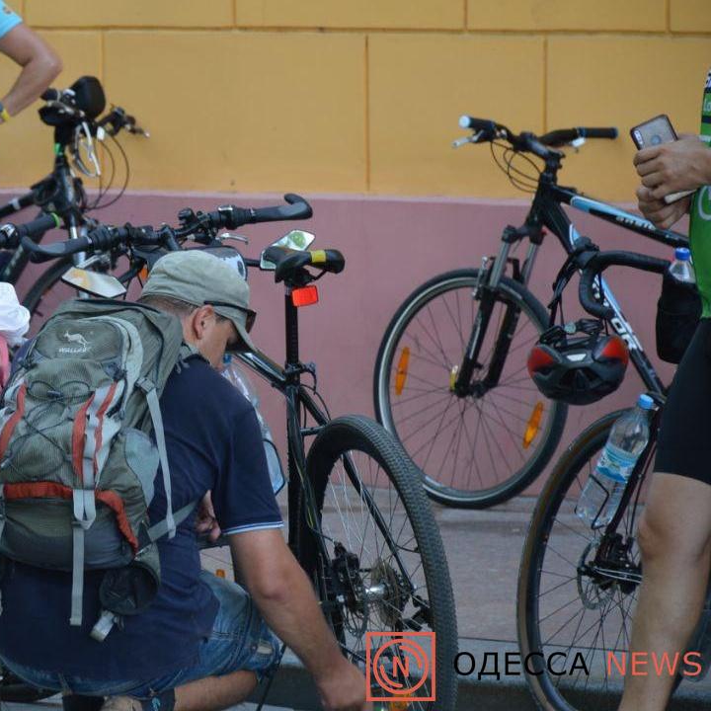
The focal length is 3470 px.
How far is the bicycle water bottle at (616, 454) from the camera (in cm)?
874.2
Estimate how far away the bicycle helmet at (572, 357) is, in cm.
972.7
